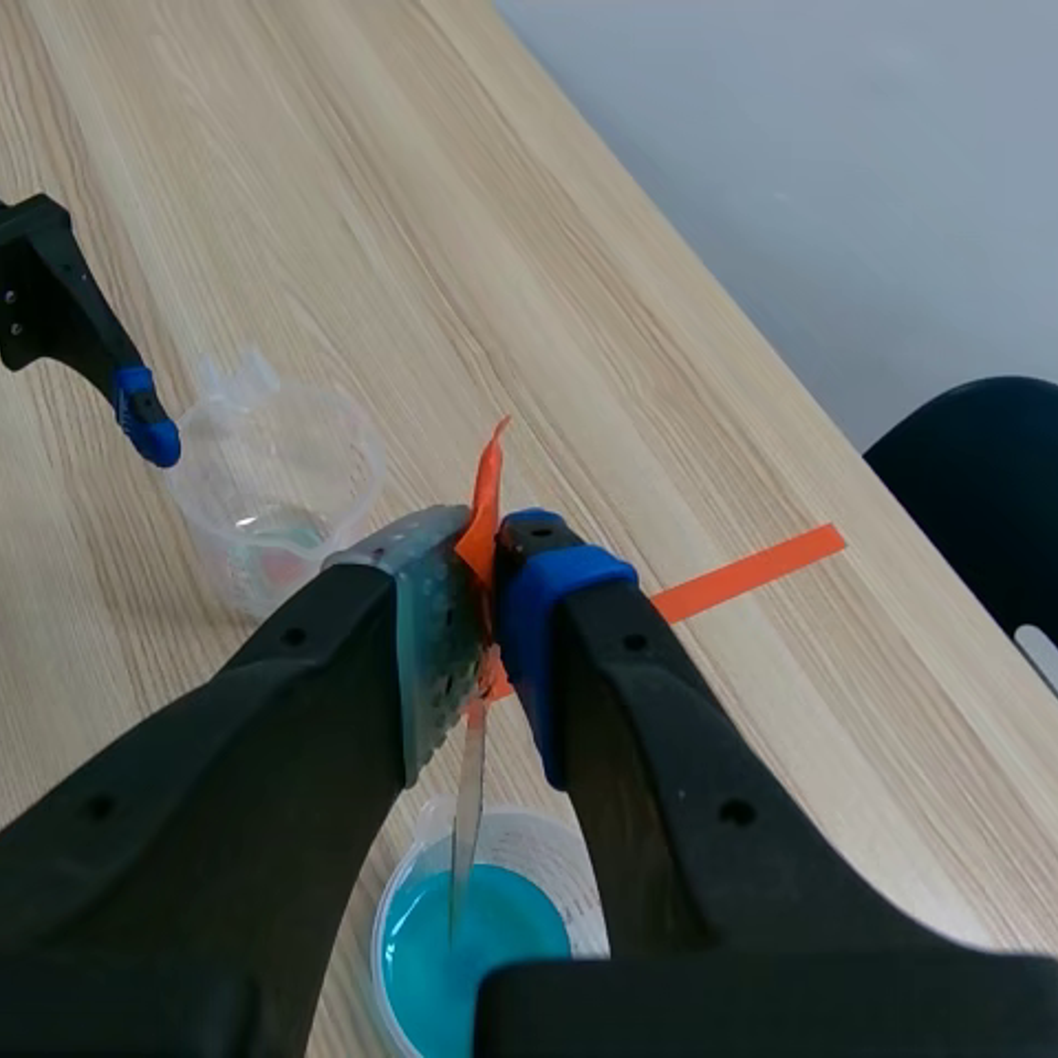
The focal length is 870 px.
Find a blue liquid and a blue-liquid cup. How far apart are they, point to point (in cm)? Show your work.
Blue liquid: pixel (510, 924), depth ≈ 36.7 cm
Blue-liquid cup: pixel (541, 849), depth ≈ 40.3 cm
Difference in the image plane ≈ 2.2 cm
Depth difference = 40.3 - 36.7 = 3.6 cm
Distance = sqrt(difference in the image plane^2 + depth difference^2) = sqrt(2.2^2 + 3.6^2) = 4.2 cm
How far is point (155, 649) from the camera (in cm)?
40.7
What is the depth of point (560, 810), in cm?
41.6
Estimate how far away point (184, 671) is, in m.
0.405
